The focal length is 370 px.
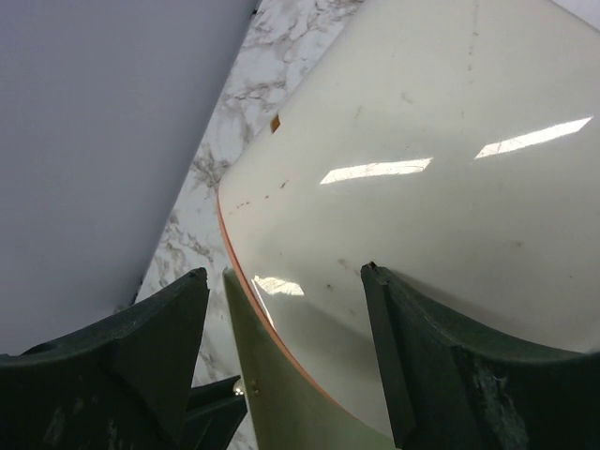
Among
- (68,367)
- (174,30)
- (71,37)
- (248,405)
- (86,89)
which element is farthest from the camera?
(174,30)

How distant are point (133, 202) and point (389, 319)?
0.731m

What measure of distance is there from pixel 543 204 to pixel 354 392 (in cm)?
10.2

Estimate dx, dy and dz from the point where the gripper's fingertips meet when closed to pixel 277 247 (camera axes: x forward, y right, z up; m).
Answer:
(0.016, -0.006, 0.010)

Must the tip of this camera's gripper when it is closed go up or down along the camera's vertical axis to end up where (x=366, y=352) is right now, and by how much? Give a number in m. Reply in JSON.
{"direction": "down", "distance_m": 0.032}

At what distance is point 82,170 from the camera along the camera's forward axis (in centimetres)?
65.6

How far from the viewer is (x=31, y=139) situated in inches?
23.23

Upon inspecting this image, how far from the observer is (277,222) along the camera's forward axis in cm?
16.6

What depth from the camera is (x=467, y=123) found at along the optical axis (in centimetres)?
13.3

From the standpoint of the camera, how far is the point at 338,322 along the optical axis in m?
0.154

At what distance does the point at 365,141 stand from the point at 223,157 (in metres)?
0.541

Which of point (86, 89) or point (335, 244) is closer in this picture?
point (335, 244)

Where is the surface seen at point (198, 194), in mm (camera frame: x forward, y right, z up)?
(690, -196, 62)

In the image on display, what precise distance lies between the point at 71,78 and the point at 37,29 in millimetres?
74

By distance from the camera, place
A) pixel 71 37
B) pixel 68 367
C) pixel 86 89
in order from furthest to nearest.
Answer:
pixel 86 89, pixel 71 37, pixel 68 367

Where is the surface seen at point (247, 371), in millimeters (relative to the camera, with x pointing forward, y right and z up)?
(306, -46, -120)

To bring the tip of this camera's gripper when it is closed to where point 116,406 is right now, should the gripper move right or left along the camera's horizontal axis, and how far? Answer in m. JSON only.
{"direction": "left", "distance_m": 0.033}

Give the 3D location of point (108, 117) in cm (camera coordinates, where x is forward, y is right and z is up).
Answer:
(64.6, -34.5, 19.5)

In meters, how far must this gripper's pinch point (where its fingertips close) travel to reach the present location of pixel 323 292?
0.018

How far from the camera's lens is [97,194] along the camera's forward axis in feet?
2.262

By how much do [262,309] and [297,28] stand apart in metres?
0.551

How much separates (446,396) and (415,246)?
0.252 ft

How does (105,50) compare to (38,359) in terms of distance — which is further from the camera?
(105,50)

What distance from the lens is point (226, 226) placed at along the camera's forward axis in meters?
0.176

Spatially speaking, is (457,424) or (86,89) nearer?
(457,424)

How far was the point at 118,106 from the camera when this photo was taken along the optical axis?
65.0 centimetres

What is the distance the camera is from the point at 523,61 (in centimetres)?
12.7
